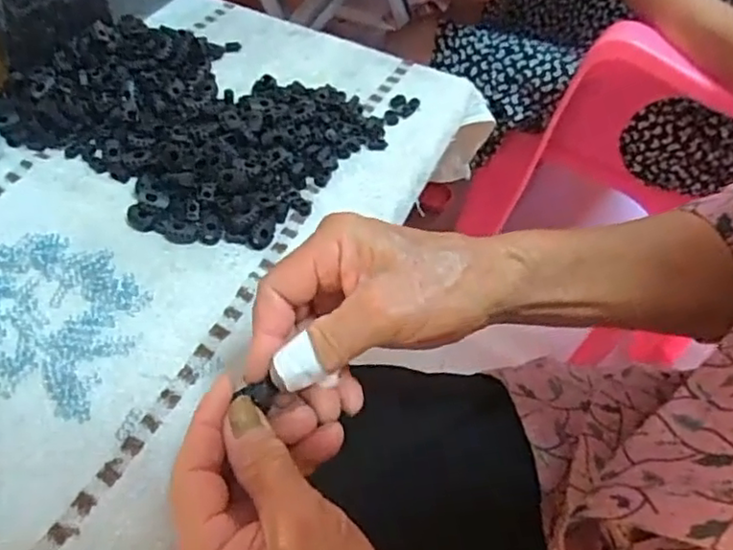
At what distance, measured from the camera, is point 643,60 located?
2.348 feet

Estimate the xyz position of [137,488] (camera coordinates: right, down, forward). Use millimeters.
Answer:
(-117, 108, 311)

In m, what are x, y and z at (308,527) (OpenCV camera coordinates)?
(-0.023, 0.097, 0.245)

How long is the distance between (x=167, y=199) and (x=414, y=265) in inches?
8.57

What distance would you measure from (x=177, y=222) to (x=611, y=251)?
26.7 centimetres

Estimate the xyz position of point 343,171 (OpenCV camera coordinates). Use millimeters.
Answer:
(-19, -81, 486)

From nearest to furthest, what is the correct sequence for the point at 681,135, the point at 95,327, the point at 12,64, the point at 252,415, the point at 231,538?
the point at 231,538 → the point at 252,415 → the point at 95,327 → the point at 12,64 → the point at 681,135

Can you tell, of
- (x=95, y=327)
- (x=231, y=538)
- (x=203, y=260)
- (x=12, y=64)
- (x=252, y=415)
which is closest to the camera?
(x=231, y=538)

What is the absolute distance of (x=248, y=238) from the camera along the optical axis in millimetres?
424

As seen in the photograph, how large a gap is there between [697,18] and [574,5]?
1.233ft

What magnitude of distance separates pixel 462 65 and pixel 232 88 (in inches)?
15.52

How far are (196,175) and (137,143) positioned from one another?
60 mm

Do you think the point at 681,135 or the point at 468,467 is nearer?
the point at 468,467

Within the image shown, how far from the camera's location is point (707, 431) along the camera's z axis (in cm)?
30.3

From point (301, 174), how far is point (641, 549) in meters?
0.310

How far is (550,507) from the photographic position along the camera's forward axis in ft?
1.344

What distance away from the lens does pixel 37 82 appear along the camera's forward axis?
45.9cm

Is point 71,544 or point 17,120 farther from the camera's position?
point 17,120

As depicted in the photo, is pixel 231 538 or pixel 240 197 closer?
pixel 231 538

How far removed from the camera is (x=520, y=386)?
454mm

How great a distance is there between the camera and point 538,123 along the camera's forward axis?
0.832 m

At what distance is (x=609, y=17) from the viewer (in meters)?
1.010

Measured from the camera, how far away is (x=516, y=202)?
88.0cm
